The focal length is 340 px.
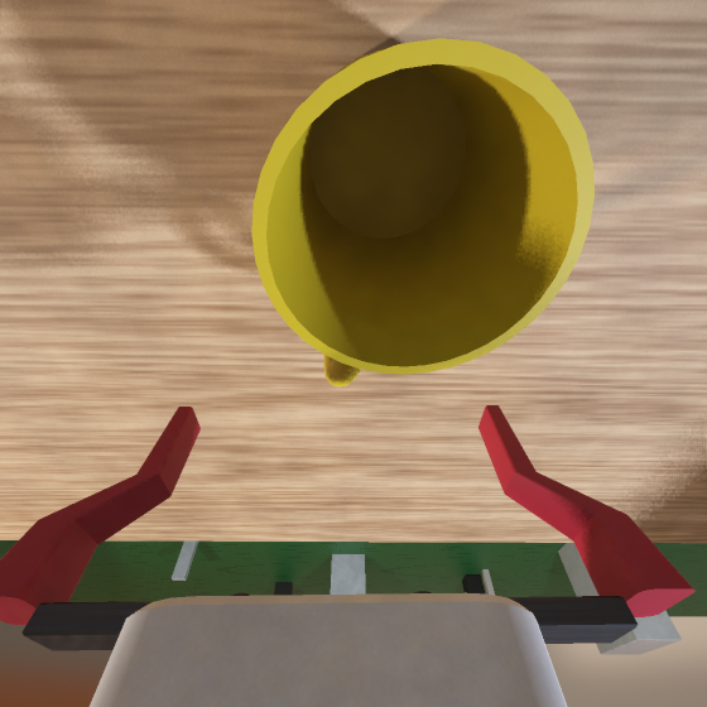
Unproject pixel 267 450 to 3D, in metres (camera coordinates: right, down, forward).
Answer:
(-0.073, 0.081, 0.289)

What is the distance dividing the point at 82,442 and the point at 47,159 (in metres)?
0.226

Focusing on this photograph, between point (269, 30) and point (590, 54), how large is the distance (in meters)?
0.116

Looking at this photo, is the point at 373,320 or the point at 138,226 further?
the point at 138,226

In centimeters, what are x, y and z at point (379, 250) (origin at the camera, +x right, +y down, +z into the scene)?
(1.2, -4.6, 15.5)

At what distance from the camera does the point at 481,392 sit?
0.794 feet

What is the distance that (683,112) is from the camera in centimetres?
13.7

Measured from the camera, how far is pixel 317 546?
245.5 centimetres

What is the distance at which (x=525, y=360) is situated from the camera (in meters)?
0.223

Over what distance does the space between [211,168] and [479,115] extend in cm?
11.0

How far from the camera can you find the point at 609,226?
166 millimetres

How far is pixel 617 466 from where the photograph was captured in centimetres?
30.5

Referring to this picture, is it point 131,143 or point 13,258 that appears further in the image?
point 13,258

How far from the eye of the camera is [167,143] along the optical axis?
144mm

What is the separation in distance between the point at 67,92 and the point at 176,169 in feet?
0.139

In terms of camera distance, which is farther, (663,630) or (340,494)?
(663,630)

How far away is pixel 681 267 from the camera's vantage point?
0.590ft
